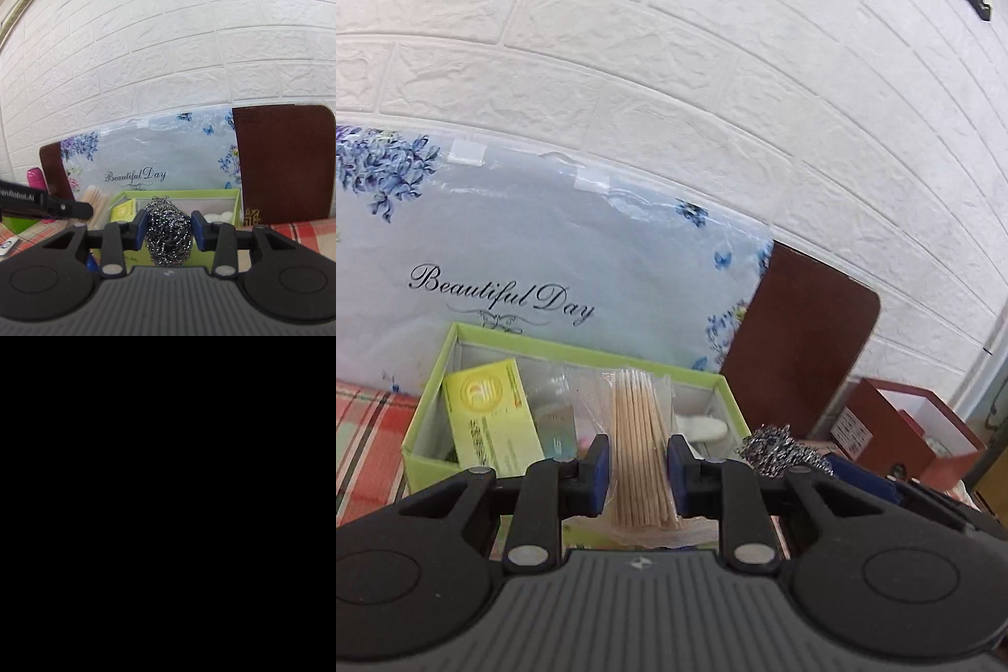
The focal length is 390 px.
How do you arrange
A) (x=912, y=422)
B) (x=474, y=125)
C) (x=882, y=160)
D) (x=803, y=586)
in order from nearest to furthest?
(x=803, y=586) < (x=474, y=125) < (x=882, y=160) < (x=912, y=422)

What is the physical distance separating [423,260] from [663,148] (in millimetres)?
231

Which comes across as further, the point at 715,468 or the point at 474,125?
the point at 474,125

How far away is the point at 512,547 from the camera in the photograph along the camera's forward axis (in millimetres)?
57

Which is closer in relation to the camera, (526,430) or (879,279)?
(526,430)

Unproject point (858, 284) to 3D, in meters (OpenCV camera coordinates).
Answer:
(0.230, -0.065, 0.431)

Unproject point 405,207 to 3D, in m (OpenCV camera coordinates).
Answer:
(-0.214, -0.109, 0.245)

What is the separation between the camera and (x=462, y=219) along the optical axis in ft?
0.88

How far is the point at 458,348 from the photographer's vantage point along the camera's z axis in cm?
31.3

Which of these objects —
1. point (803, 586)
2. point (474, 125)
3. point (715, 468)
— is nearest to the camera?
point (803, 586)

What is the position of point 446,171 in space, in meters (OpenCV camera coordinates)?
(-0.175, -0.133, 0.246)

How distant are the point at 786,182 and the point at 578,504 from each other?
0.37 meters

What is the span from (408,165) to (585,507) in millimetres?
295

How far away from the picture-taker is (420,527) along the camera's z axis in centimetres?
5.6

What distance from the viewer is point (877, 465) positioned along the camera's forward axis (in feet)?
1.54

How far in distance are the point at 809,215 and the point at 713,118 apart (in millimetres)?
152

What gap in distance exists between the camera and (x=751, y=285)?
382 mm

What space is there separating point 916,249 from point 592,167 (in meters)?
0.45

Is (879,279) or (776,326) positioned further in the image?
(879,279)

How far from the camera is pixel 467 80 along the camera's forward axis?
0.758 feet

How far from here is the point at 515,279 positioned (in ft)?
1.01

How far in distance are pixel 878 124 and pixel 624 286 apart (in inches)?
13.81

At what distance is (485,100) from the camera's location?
9.68 inches
